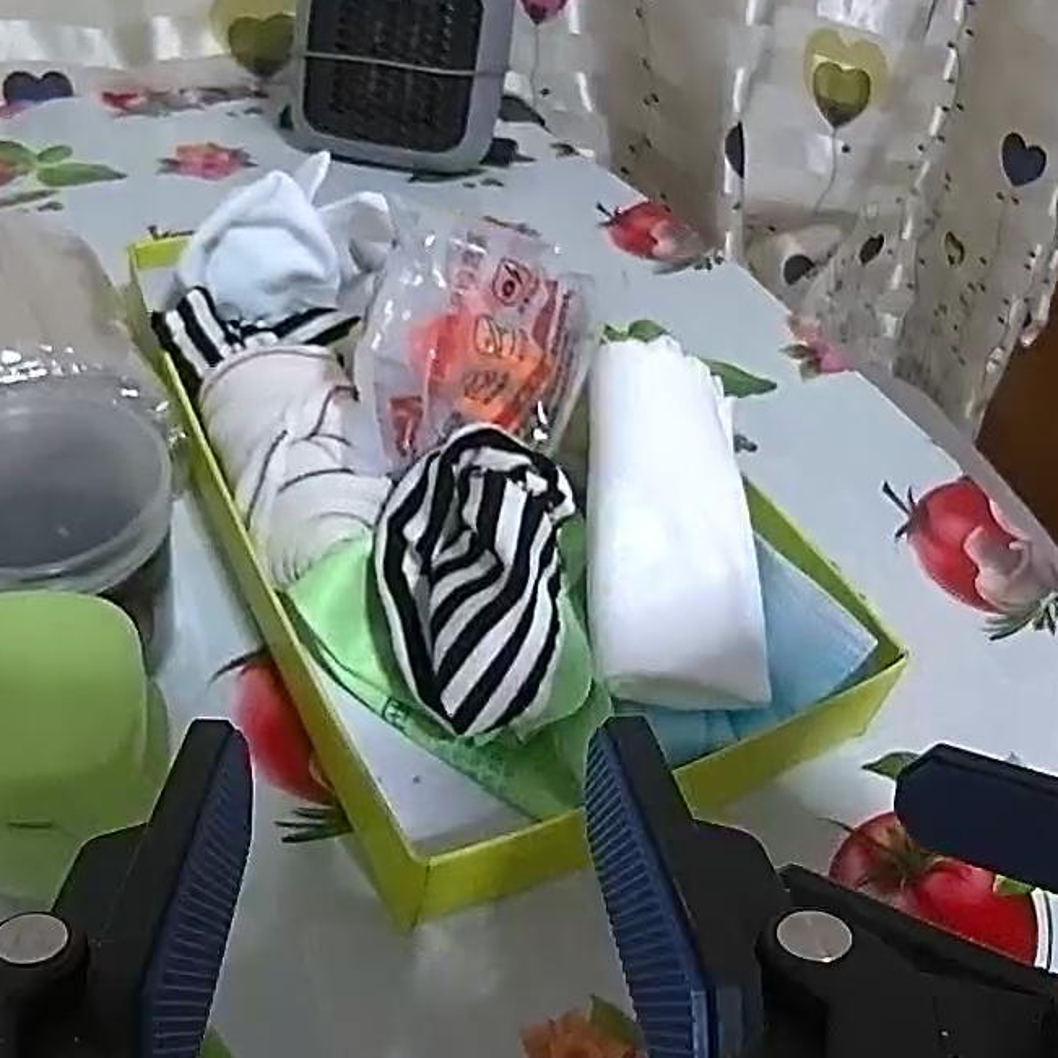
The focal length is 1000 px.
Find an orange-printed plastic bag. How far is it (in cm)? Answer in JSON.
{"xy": [480, 345], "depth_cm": 27.7}
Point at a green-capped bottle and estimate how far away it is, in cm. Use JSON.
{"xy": [33, 702], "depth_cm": 17.9}
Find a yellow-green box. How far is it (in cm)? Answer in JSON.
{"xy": [496, 873], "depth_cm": 20.8}
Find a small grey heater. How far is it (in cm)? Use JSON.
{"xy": [398, 52], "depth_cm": 49.7}
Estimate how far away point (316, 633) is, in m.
0.25
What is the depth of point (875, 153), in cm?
71.4
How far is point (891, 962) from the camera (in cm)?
7.1
